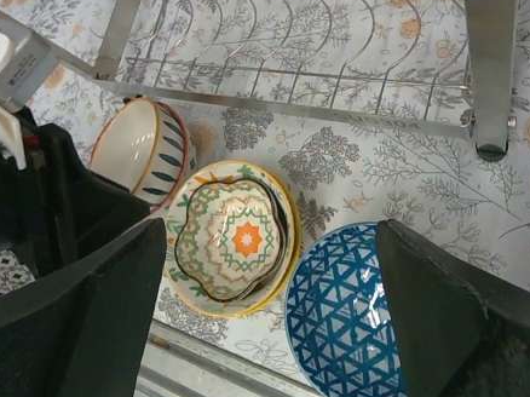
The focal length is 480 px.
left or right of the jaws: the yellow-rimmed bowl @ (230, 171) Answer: left
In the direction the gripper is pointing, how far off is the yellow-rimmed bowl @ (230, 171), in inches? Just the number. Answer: 5.9
